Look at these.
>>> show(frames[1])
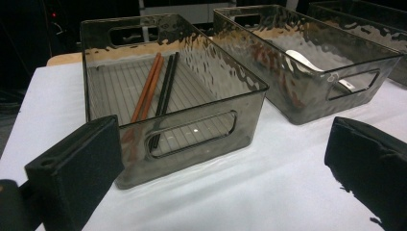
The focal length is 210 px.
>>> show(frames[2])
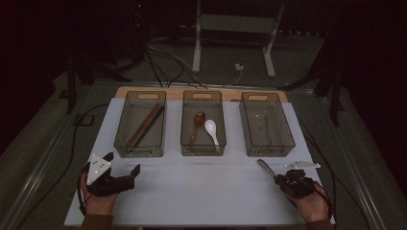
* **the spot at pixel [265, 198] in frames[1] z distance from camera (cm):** 19.1
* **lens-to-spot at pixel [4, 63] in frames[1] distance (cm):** 117.7
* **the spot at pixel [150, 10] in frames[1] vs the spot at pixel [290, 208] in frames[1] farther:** spot at pixel [150, 10] in frames[1]
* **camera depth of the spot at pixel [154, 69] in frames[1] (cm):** 34.4
